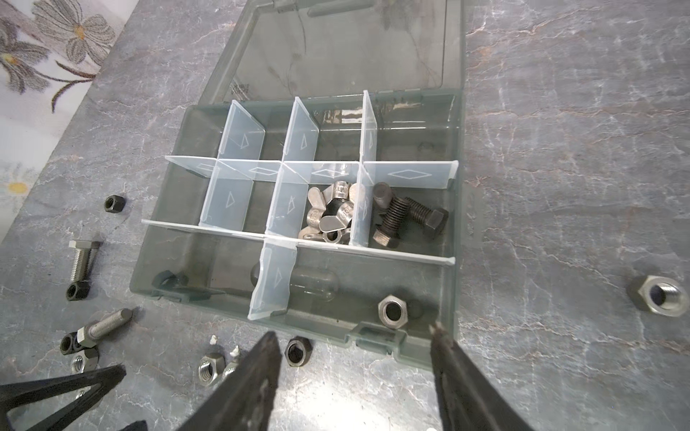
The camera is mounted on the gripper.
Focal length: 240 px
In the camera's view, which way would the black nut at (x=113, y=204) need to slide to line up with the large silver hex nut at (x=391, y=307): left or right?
right
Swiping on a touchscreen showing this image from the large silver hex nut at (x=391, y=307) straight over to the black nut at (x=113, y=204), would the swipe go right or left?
left
